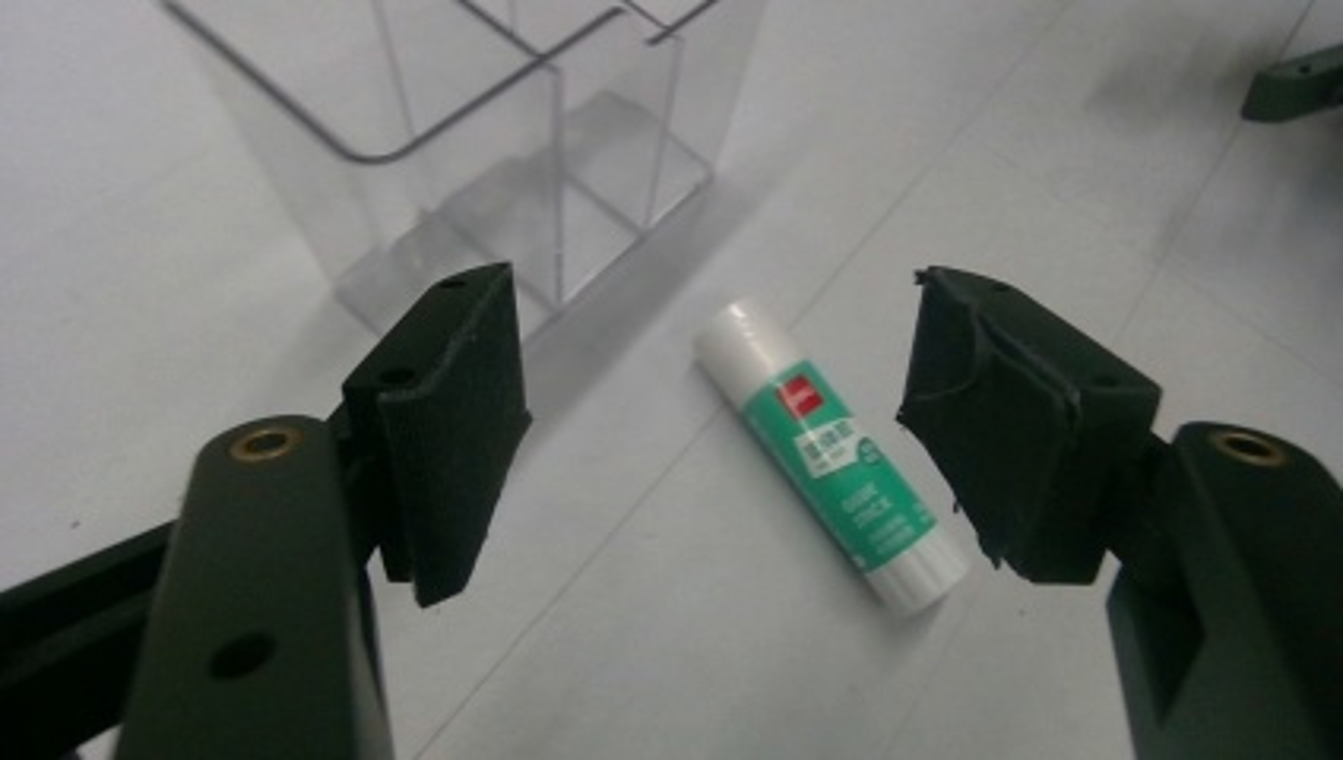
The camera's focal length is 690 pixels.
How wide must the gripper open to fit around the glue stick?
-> 2.2 cm
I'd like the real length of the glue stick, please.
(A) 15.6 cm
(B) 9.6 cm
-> B
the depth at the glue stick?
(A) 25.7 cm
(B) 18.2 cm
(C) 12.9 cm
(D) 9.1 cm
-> B
